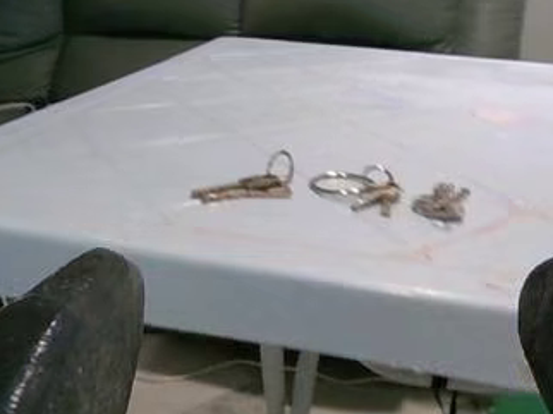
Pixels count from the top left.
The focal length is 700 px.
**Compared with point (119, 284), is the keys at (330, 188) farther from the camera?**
yes

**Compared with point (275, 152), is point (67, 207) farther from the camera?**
no

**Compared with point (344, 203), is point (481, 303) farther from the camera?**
no

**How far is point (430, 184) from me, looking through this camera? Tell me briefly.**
Roughly 46.1 cm from the viewpoint.

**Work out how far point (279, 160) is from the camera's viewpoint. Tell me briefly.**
It's roughly 48.9 cm from the lens.

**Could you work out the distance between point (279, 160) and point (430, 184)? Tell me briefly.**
Somewhere around 10.5 cm.

